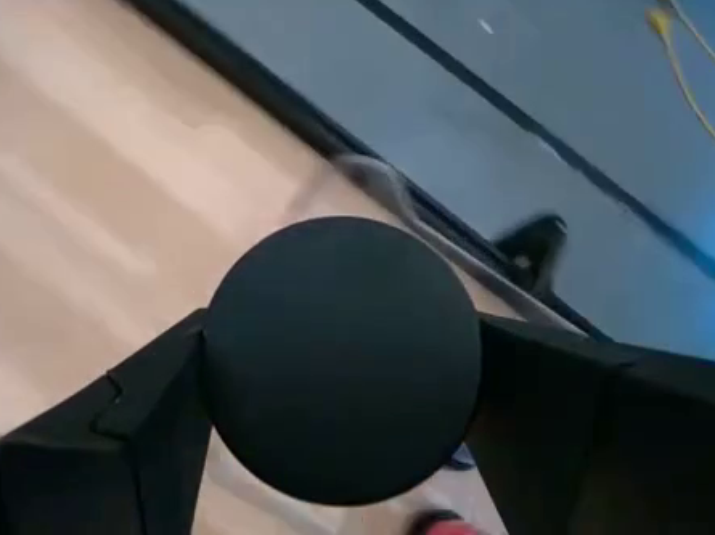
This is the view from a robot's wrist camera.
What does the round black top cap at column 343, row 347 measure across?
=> 45 millimetres
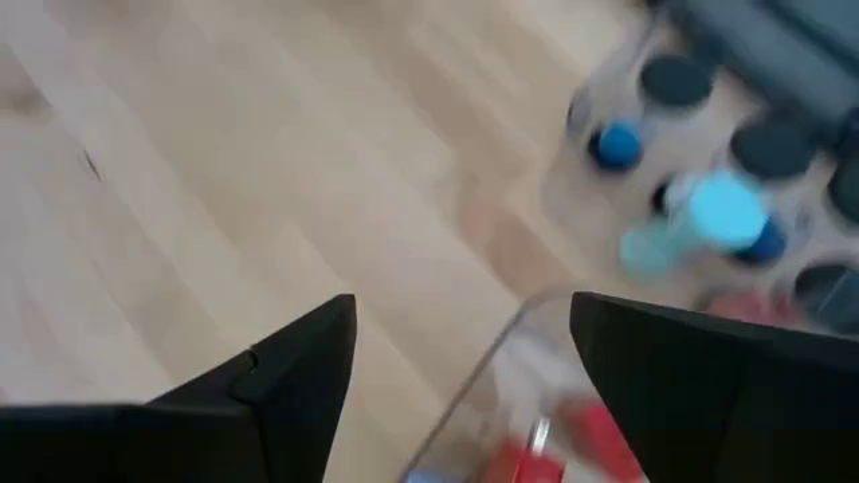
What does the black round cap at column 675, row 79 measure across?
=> 45 millimetres
